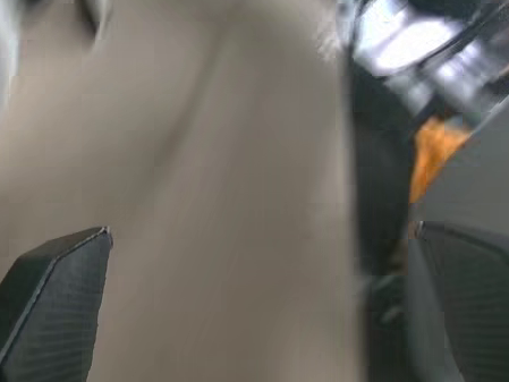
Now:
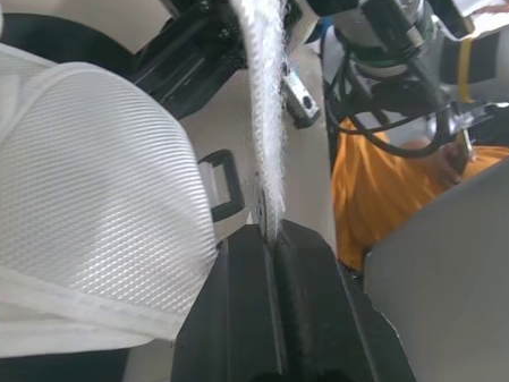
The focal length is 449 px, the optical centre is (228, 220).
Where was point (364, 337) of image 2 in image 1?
on the gripper
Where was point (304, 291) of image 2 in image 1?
on the gripper
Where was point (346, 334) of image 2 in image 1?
on the gripper
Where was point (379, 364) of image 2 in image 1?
on the gripper
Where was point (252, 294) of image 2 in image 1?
on the gripper
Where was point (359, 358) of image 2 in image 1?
on the gripper
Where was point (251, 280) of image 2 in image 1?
on the gripper
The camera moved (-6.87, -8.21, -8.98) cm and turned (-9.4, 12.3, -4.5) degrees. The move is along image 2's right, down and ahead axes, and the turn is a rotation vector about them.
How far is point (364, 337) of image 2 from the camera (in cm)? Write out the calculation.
In image 1: it moves with the camera, so can't triangulate
Estimated depth ≈ 6.1 cm
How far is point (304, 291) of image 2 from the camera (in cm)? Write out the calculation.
In image 1: it moves with the camera, so can't triangulate
Estimated depth ≈ 6.6 cm
